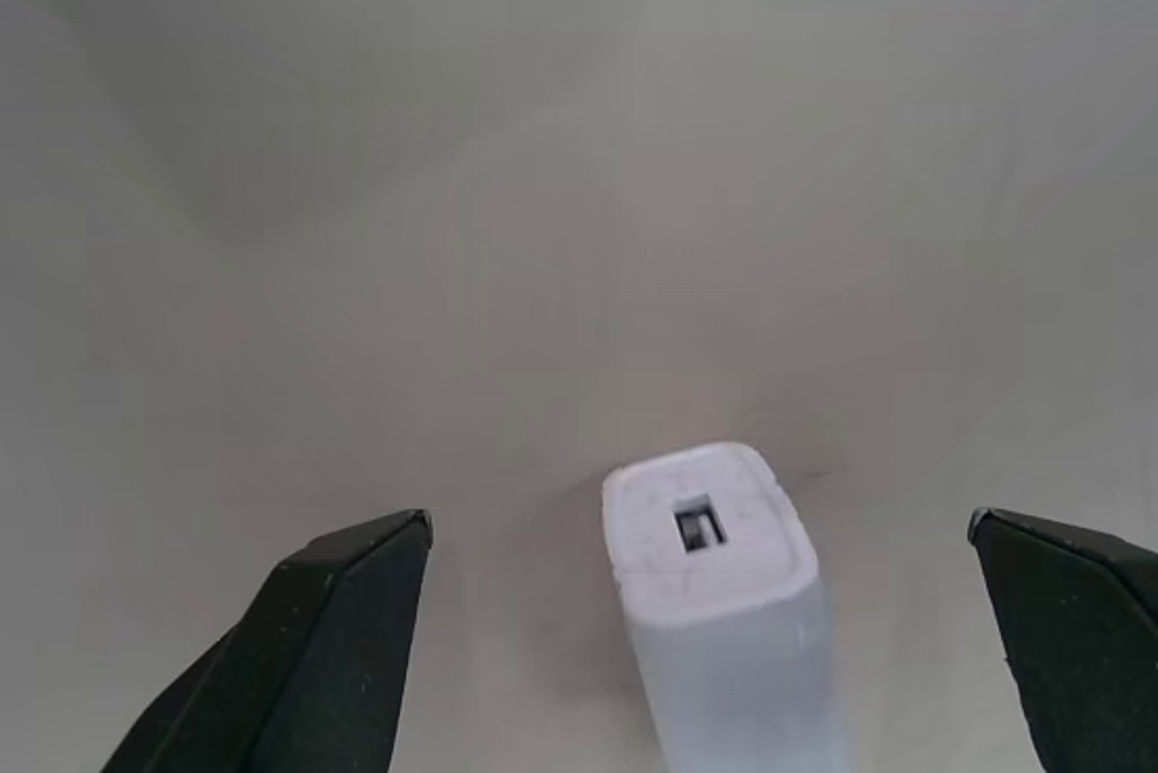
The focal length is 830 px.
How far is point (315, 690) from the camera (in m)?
0.068
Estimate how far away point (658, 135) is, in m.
0.094
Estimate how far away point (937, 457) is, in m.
0.116
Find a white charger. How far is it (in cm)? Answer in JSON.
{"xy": [721, 652], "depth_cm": 8.5}
